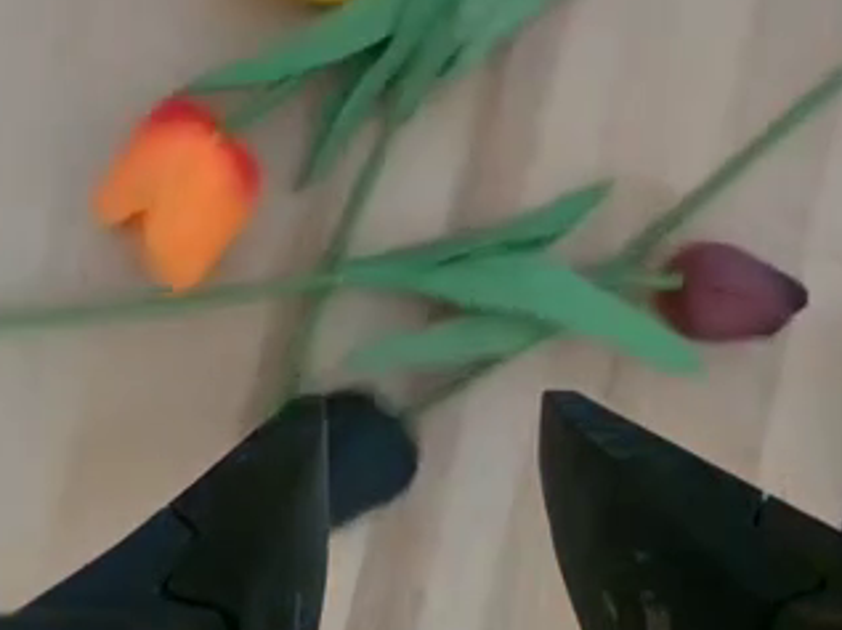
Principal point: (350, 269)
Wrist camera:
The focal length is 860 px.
Roughly where is the dark flower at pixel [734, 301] relative to the camera, in millimeters? Use x right, y down, z forward for the axes and give x, y, z.
(124, 10, 276)

